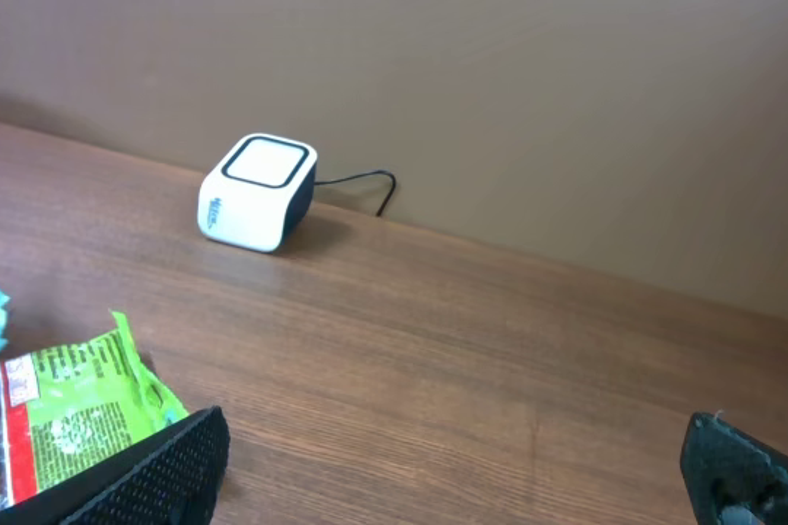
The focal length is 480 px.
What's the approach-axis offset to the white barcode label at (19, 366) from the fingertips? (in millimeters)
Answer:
151 millimeters.
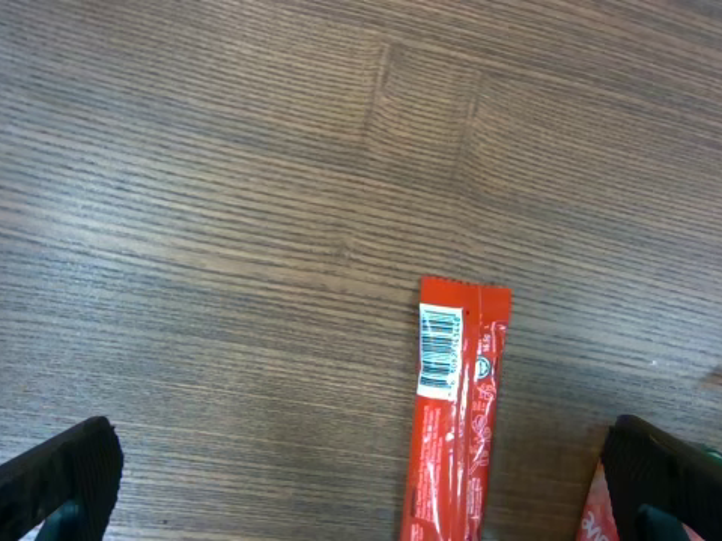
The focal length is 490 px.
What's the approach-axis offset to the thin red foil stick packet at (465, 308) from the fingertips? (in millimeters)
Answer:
83 millimeters.
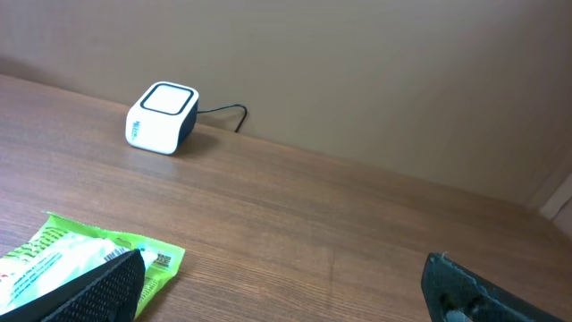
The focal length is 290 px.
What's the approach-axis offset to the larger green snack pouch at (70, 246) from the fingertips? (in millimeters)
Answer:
123 millimeters.
